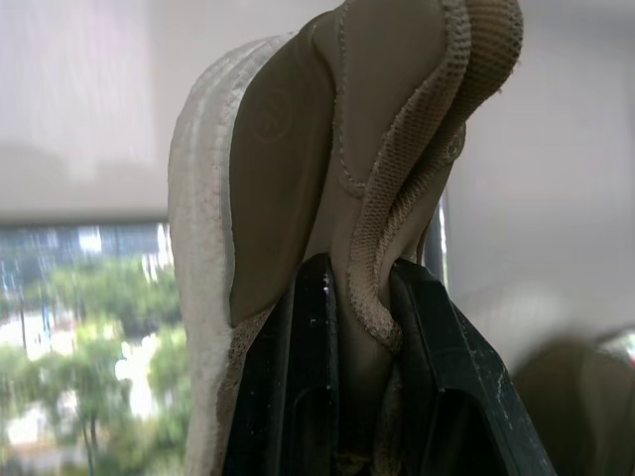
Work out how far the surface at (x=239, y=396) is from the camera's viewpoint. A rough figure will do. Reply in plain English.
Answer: The photo places the surface at (x=239, y=396) at a depth of 62 millimeters.
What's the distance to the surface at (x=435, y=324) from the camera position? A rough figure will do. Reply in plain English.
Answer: The distance between the lens and the surface at (x=435, y=324) is 68 millimeters.
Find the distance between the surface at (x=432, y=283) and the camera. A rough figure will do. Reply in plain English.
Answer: Seen from the camera, the surface at (x=432, y=283) lies at a depth of 75 millimeters.
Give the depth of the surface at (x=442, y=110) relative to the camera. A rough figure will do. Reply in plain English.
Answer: As far as I can tell, the surface at (x=442, y=110) is 64 millimeters from the camera.
